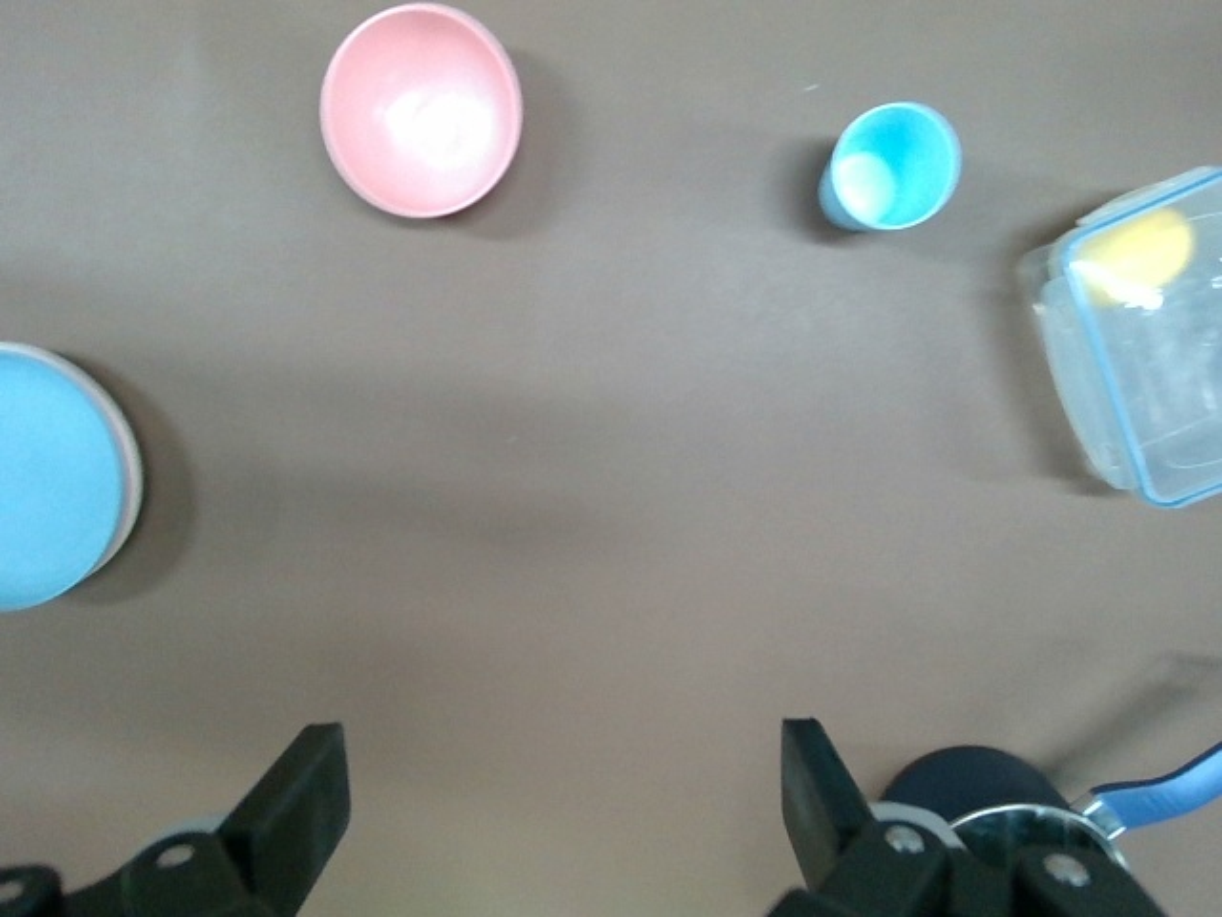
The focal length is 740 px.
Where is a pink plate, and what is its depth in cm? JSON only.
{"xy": [422, 94], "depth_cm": 54.3}
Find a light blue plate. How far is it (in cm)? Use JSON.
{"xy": [69, 463], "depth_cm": 59.8}
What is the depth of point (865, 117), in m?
0.49
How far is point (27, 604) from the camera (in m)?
0.58
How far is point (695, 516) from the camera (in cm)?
58.9
